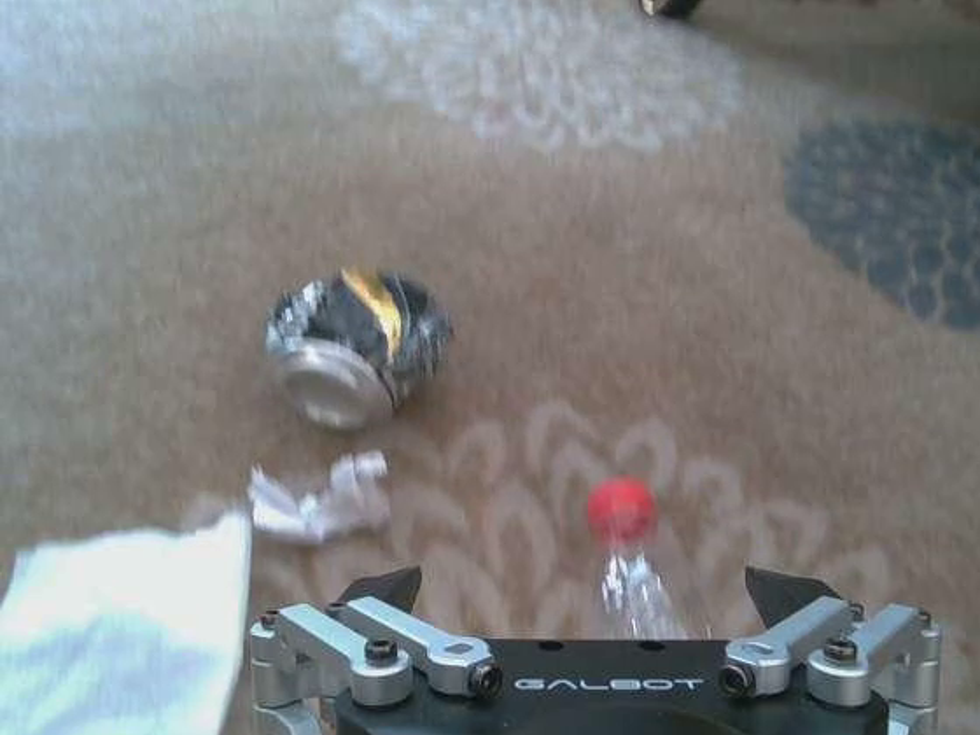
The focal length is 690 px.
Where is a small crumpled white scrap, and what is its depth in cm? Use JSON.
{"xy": [322, 501], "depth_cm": 33.8}
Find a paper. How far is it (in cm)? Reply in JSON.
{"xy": [112, 674], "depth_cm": 26.7}
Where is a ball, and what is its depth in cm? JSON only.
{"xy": [354, 342], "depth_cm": 36.0}
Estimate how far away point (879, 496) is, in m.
0.397
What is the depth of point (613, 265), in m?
0.509
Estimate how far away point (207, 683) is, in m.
0.267
